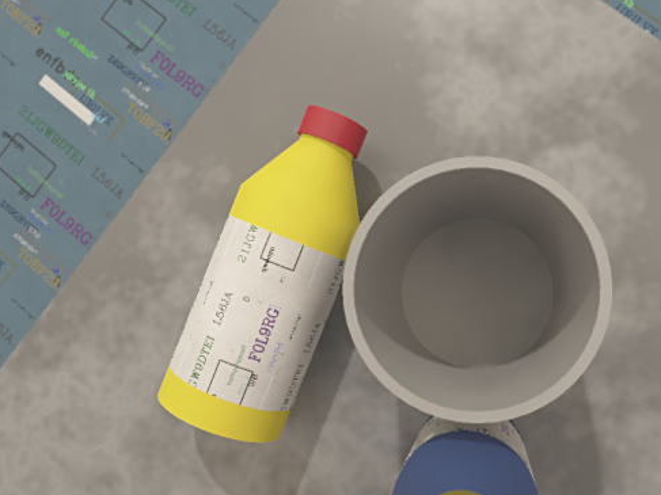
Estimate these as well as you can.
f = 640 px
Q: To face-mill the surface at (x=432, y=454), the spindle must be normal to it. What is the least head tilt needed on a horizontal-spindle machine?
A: 27 degrees
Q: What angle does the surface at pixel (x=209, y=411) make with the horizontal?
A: 9 degrees
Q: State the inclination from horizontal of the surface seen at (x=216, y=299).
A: 24 degrees
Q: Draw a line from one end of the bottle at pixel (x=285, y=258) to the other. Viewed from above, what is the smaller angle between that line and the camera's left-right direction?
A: 68 degrees
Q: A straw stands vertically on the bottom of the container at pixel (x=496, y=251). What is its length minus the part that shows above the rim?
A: 3.6 in
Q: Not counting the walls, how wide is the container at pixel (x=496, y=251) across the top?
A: 3.3 in
